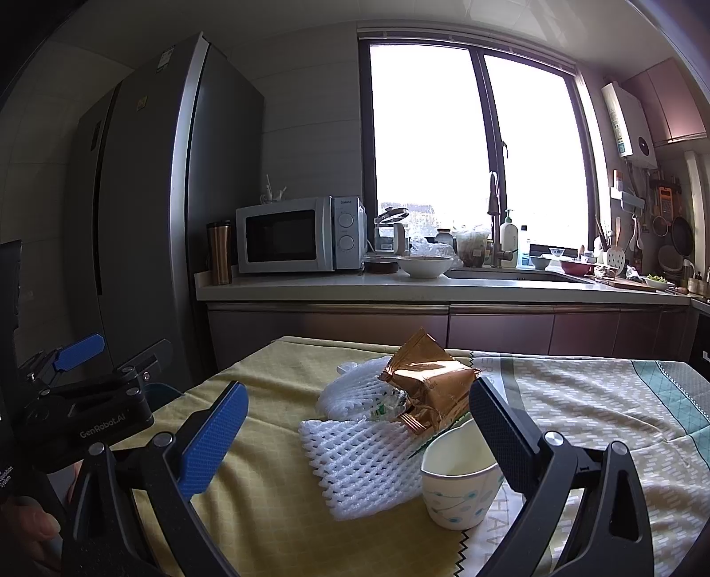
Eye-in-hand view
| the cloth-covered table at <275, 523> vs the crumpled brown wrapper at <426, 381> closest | The cloth-covered table. |
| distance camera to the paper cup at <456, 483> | 5.0in. |
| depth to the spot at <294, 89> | 41.3in. |
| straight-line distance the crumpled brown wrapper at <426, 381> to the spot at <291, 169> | 49.2in. |
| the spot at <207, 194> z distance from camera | 31.0in. |
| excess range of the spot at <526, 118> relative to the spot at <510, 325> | 15.0in. |
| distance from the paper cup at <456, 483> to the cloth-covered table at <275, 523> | 5.6in. |
